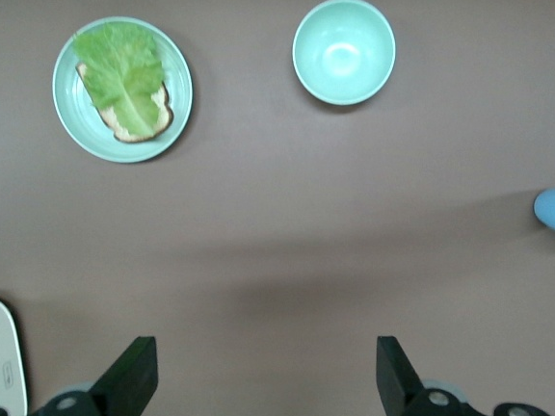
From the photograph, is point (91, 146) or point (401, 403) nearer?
point (401, 403)

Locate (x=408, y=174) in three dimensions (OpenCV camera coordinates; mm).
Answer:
(194, -49, 546)

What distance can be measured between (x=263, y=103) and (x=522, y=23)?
38.6 cm

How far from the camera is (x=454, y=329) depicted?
57.3 cm

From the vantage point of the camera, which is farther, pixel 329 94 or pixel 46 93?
pixel 46 93

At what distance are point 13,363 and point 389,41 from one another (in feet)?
2.402

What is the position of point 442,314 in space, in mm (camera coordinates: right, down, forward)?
(257, 166, 571)

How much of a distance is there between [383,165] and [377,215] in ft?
0.247

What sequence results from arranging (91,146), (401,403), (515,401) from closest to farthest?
(401,403), (91,146), (515,401)

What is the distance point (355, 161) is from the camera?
54.7cm

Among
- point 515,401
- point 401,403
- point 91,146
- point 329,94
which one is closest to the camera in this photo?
point 401,403

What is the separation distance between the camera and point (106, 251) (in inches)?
23.04

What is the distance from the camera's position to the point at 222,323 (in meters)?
0.591

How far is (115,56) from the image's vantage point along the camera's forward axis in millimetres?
518

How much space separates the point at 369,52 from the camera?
50.6 cm

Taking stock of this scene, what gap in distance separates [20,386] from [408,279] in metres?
0.623

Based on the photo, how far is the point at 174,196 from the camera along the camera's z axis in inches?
22.37

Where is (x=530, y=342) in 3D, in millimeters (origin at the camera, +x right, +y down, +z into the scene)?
(398, 211, 570)

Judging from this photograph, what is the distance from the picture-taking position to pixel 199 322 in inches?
23.33

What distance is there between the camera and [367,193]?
0.552 metres

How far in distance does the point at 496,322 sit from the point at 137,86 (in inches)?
25.27

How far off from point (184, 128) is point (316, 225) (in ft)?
0.798
